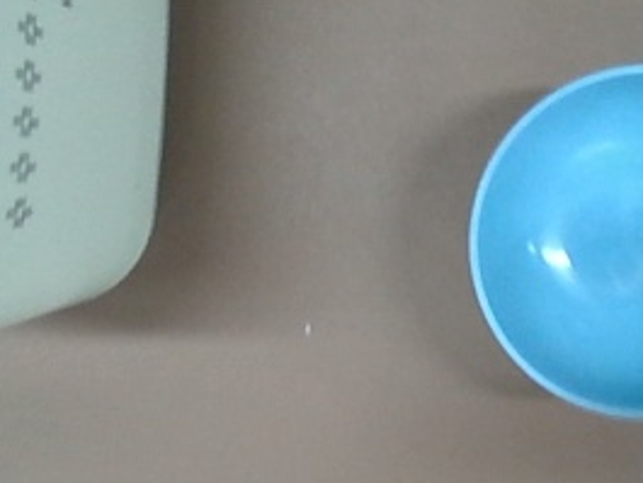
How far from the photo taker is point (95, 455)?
44.2cm

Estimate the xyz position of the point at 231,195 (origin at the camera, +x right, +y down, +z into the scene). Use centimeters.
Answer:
(-3.8, -2.0, 42.4)

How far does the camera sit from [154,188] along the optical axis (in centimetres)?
40.2

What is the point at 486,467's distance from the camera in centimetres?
41.7

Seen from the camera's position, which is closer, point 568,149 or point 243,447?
point 568,149

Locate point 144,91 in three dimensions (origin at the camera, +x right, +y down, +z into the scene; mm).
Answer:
(-68, -59, 379)

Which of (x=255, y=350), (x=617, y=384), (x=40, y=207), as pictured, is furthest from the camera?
(x=255, y=350)

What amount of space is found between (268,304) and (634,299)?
0.16 metres

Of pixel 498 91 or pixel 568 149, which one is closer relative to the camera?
pixel 568 149

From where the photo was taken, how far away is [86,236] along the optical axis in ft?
1.11

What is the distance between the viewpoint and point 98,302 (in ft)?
1.43

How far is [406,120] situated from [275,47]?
0.214ft

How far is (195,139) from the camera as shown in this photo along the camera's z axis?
425 mm

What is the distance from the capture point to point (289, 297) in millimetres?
424

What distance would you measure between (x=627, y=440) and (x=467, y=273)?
0.10 metres

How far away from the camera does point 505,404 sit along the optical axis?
41.4 cm

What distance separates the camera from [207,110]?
1.387 ft

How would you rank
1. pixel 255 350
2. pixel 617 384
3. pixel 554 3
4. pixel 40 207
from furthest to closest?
pixel 255 350 > pixel 554 3 > pixel 617 384 > pixel 40 207

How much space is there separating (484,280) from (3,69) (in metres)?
0.19

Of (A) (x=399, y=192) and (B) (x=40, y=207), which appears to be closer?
(B) (x=40, y=207)

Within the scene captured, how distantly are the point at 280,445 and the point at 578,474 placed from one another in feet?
0.44

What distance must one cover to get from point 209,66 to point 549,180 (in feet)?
0.51

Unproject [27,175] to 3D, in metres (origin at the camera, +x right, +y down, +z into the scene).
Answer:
(-0.085, -0.019, 0.288)
